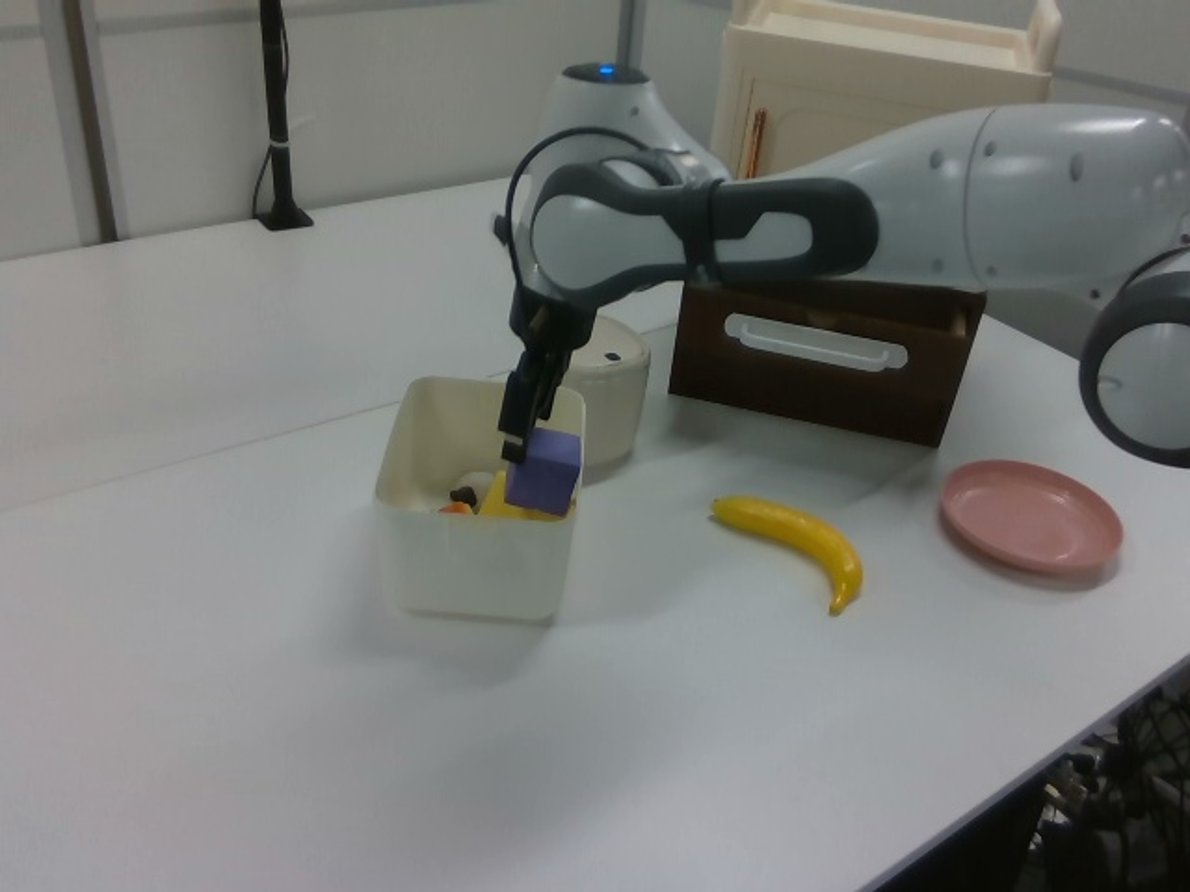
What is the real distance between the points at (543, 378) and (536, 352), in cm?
2.7
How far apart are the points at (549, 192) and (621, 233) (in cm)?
6.6
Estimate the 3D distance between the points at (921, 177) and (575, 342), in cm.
37.3
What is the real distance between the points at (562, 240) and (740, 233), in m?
0.131
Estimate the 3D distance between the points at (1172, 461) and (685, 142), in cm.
41.9
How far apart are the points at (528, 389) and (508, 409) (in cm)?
3.0
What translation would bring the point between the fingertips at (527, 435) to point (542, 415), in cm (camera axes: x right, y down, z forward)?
1.3, -2.0, 2.9
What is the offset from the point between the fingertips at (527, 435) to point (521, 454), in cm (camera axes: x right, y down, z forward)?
-0.3, 1.7, -4.2
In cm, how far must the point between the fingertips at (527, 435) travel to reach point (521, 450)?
4.7
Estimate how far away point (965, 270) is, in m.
0.687
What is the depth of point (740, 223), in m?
0.714
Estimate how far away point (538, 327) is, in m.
0.960
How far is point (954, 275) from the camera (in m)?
0.696
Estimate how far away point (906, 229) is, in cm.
68.3
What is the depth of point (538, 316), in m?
0.955
